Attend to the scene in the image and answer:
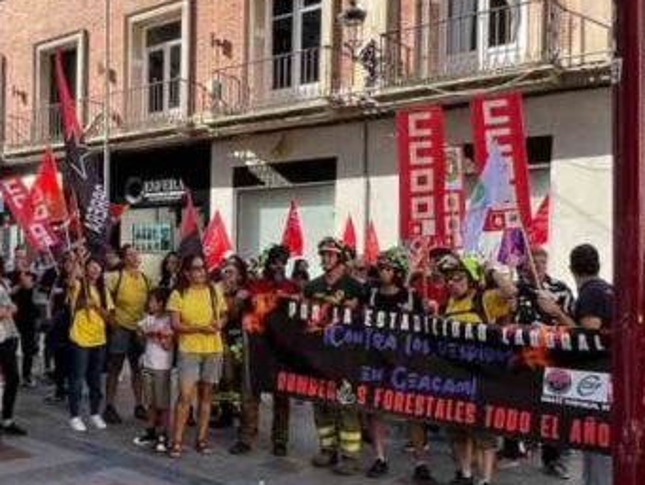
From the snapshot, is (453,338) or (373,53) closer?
(453,338)

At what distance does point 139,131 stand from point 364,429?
1441 centimetres

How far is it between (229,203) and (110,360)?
1115 centimetres

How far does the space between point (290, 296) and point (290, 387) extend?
0.81 metres

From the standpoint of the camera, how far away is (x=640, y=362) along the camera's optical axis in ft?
8.29

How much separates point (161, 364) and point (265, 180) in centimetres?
1186

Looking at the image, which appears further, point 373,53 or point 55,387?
point 373,53

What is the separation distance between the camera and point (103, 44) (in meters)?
22.6

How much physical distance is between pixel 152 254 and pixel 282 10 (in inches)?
252

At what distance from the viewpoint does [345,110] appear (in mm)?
17977

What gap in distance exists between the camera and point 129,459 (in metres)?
7.51

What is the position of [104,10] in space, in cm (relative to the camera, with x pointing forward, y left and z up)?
(2254, 538, 571)

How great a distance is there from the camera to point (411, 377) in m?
7.24

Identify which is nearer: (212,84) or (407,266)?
(407,266)

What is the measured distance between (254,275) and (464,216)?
227 cm

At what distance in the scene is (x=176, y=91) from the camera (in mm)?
21625

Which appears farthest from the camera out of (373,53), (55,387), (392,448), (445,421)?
(373,53)

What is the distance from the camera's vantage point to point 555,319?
7.88 meters

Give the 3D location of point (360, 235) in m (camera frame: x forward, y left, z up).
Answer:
(18.13, -0.62, 0.12)

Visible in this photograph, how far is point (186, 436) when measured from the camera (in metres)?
8.61

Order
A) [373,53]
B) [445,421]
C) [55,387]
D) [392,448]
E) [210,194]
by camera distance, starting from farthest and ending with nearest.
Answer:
1. [210,194]
2. [373,53]
3. [55,387]
4. [392,448]
5. [445,421]

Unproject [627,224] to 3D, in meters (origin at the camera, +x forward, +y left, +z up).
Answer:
(2.49, -0.73, 0.04)

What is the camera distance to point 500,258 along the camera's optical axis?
10477mm
